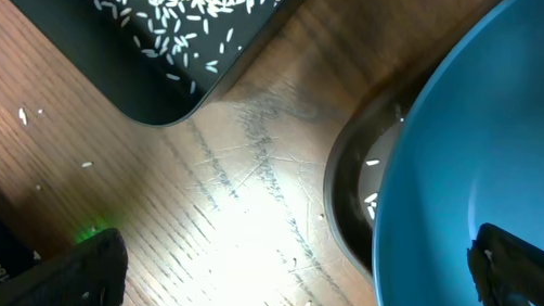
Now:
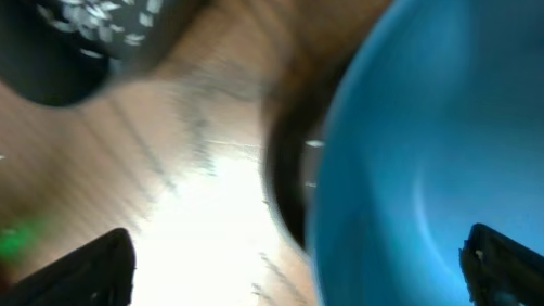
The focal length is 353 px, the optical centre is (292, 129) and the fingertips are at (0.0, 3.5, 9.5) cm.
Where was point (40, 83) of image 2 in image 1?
[136, 103]
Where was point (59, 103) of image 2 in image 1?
[149, 122]
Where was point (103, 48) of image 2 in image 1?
[185, 72]
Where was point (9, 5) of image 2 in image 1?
[110, 37]
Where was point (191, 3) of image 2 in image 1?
[266, 36]
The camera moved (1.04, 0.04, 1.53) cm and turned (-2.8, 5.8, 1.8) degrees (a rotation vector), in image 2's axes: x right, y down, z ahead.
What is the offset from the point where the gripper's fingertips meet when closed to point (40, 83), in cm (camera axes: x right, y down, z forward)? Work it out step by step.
In image 1: (136, 103)
Lens distortion: small
With the camera's turn undone = (136, 103) rotated by (2.8, -5.8, -1.8) degrees = (89, 90)
Parallax in x = 89 - 40 = 49 px
Pixels from centre = 89 - 292 = -203 px
Depth = (focal length * move right - pixels from centre * move ahead) / parallax = (353 * 1.04 - (-203) * 1.53) / 49 = (367.12 - (-310.59)) / 49 = 677.71 / 49 = 13.8 cm
Right of the camera = (x - centre x) * depth / focal length = (40 - 292) * 13.8 / 353 = -9.9 cm
Down from the camera = (y - centre y) * depth / focal length = (83 - 129) * 13.8 / 353 = -1.8 cm
From the fingertips = (right, down, depth) - fingertips = (-9.9, -1.8, 13.8) - (0.0, 3.5, 9.5) = (-9.9, -5.3, 4.3) cm
Between the fingers? no
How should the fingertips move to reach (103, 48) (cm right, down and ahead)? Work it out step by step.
In image 1: (185, 72)
Lens distortion: small
With the camera's turn undone = (185, 72) rotated by (2.8, -5.8, -1.8) degrees = (141, 56)
Parallax in x = 141 - 103 = 38 px
Pixels from centre = 141 - 292 = -151 px
Depth = (focal length * move right - pixels from centre * move ahead) / parallax = (353 * 1.04 - (-151) * 1.53) / 38 = (367.12 - (-231.03)) / 38 = 598.15 / 38 = 15.7 cm
Right of the camera = (x - centre x) * depth / focal length = (103 - 292) * 15.7 / 353 = -8.4 cm
Down from the camera = (y - centre y) * depth / focal length = (48 - 129) * 15.7 / 353 = -3.6 cm
From the fingertips = (right, down, depth) - fingertips = (-8.4, -3.6, 15.7) - (0.0, 3.5, 9.5) = (-8.4, -7.1, 6.2) cm
Between the fingers? no
